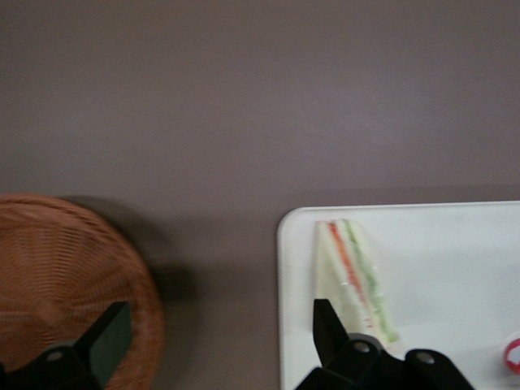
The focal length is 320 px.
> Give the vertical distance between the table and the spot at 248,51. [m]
0.000 metres
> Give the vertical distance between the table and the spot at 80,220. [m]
0.054 metres
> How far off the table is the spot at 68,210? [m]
0.053 metres
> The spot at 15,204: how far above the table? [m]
0.052 metres
